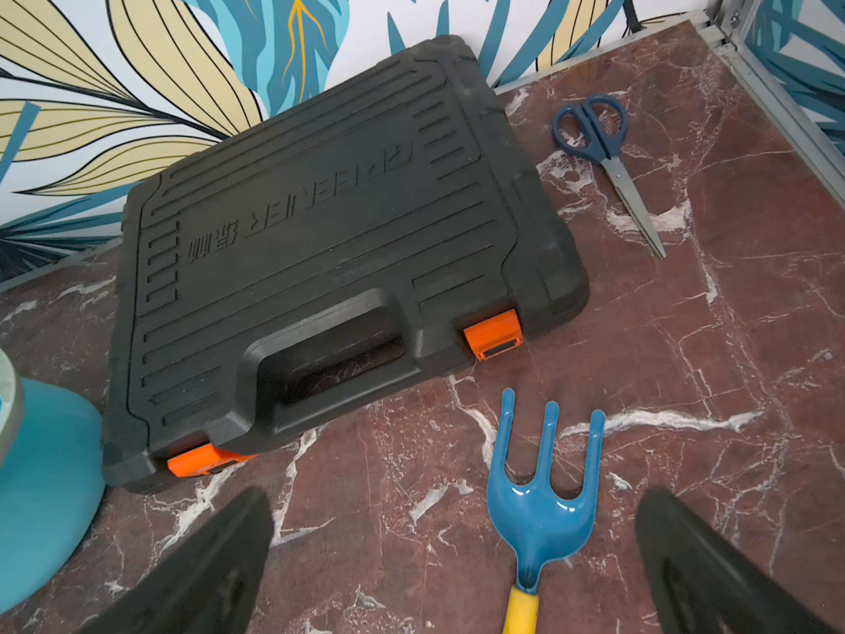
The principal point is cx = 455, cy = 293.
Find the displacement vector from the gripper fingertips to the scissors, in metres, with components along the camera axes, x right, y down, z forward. 0.138, -0.174, 0.254
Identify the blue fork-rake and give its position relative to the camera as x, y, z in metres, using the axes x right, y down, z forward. 0.063, 0.145, 0.252
